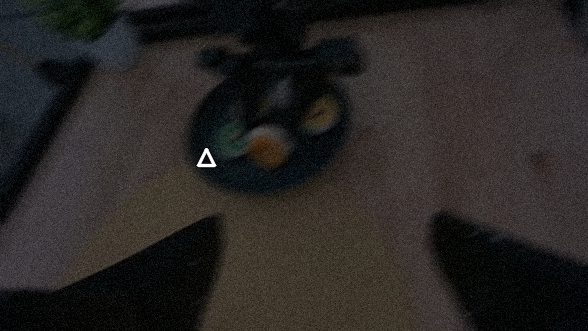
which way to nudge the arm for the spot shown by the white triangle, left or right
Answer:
Left
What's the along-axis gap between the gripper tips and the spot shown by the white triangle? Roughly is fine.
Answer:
238 mm
